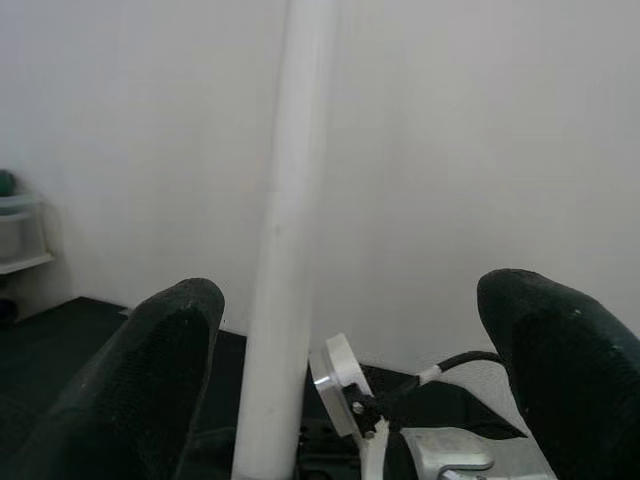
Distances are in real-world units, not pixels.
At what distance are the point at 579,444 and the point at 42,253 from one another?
3.421 feet

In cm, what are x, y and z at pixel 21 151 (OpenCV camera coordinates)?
(-63.6, -18.6, 84.0)

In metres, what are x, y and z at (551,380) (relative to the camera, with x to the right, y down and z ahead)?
(0.042, 0.026, 0.073)

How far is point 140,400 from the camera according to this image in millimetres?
62

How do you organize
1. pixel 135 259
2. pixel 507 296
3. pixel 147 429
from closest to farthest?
pixel 147 429
pixel 507 296
pixel 135 259

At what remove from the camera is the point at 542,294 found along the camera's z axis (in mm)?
79

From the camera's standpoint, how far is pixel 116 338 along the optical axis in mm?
69

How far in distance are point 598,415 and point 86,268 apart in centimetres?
97.5

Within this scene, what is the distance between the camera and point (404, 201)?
0.612 metres

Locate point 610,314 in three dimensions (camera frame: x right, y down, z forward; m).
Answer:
(0.050, 0.013, 0.070)

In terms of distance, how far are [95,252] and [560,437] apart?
93.4 centimetres

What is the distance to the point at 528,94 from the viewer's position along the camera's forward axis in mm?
528

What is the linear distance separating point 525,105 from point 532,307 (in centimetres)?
54.2

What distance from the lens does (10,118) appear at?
2.714 ft

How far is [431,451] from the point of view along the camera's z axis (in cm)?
22.7

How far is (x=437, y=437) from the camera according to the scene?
239 mm

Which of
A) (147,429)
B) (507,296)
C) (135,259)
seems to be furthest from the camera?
(135,259)

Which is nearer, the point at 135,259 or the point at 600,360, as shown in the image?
the point at 600,360

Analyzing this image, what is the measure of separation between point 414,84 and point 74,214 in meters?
0.724

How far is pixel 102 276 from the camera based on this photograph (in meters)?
0.855

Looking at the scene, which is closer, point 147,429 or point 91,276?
point 147,429

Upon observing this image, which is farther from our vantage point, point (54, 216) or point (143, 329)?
point (54, 216)
